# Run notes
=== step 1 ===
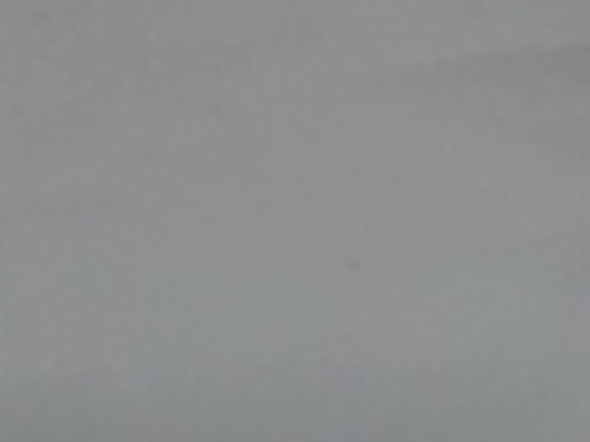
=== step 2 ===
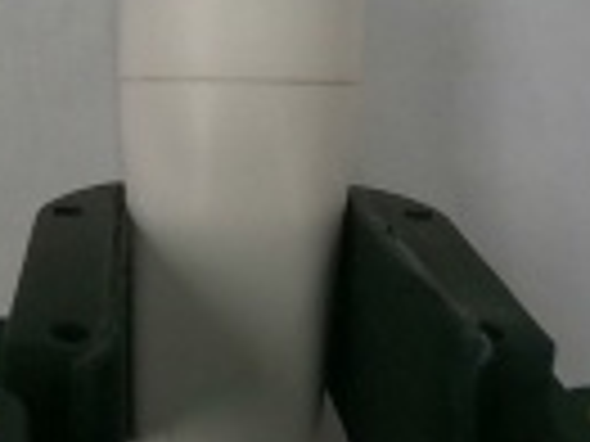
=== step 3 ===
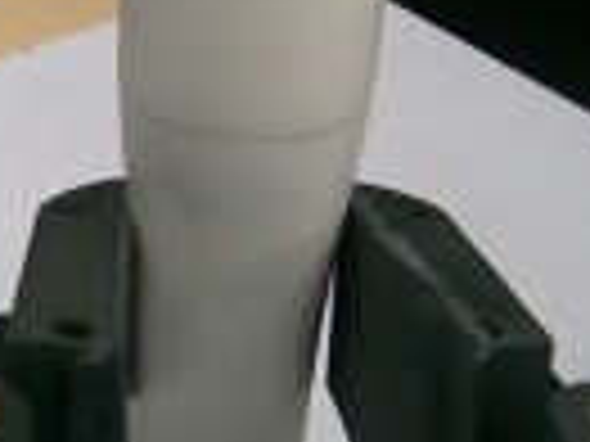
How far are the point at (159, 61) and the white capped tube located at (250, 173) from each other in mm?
14 millimeters.
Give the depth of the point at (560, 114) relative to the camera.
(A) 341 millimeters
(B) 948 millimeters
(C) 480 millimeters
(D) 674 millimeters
C
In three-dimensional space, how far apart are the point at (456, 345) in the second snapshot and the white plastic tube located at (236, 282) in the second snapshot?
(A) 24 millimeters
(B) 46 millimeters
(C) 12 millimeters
A
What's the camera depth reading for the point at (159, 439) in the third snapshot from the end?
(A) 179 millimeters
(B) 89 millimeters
A
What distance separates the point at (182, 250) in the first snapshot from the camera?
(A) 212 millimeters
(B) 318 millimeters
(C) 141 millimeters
A
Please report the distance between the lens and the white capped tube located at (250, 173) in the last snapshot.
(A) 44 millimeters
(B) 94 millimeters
B
